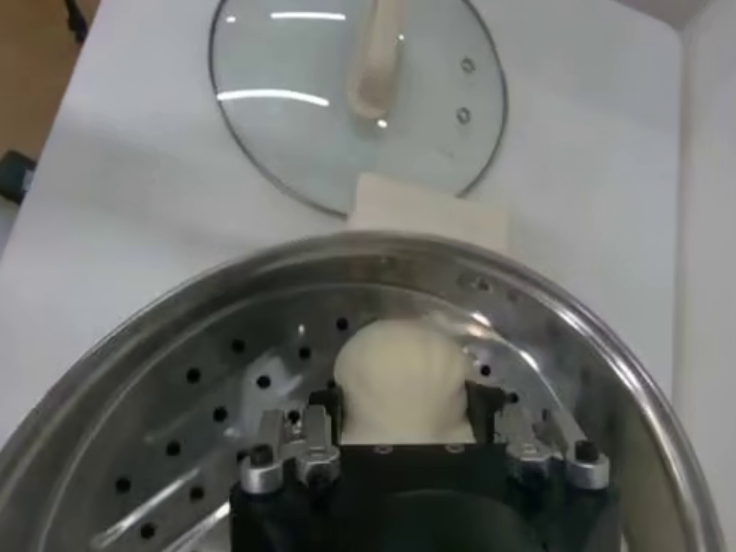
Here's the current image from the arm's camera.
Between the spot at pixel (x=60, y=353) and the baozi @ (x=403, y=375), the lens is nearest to the baozi @ (x=403, y=375).
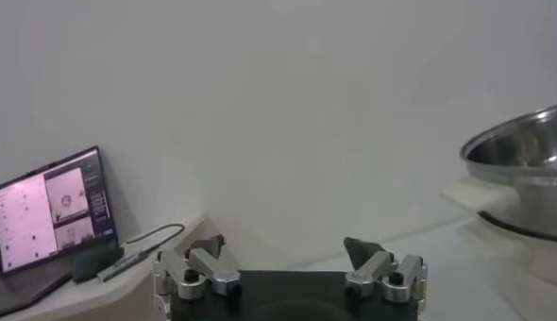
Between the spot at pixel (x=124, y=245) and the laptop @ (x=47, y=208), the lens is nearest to the spot at pixel (x=124, y=245).
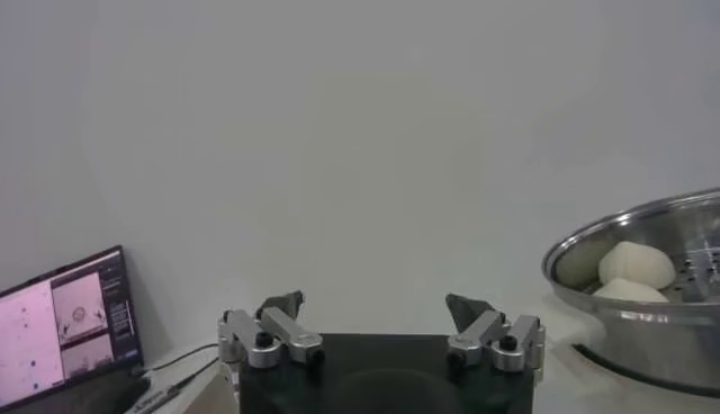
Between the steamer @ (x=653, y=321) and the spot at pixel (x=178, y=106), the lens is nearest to the steamer @ (x=653, y=321).
